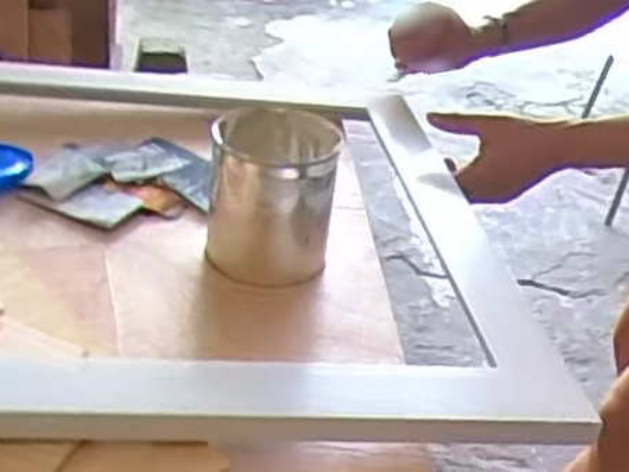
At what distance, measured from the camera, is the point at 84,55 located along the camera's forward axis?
7.161 feet

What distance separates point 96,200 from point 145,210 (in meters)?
0.044

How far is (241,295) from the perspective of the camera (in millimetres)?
695

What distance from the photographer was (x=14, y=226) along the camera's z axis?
740mm

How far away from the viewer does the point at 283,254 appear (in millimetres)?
742

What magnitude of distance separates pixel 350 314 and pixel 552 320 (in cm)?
161.9

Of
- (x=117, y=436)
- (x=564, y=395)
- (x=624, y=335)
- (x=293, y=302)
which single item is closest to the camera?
(x=117, y=436)

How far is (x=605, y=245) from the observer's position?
251.9 centimetres

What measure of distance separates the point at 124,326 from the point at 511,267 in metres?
1.889

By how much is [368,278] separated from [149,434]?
0.270 metres

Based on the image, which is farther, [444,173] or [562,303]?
[562,303]

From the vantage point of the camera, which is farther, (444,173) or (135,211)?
(444,173)

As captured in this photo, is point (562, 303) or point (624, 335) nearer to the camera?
point (624, 335)

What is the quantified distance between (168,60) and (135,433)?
93.99 inches

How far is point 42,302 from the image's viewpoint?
2.085 feet

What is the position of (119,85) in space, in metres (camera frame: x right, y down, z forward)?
(-0.208, -0.160, 0.938)

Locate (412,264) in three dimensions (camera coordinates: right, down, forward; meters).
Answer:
(0.257, 0.075, 2.348)

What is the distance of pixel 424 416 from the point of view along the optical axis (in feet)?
1.804

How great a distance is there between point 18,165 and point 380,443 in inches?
17.93

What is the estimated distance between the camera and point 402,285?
2289mm

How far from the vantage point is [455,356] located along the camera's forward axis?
204.9 cm

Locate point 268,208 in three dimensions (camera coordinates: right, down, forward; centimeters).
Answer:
(-4.0, -2.3, 76.5)

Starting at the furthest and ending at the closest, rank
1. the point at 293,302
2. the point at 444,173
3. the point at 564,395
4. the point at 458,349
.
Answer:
the point at 458,349 → the point at 444,173 → the point at 293,302 → the point at 564,395
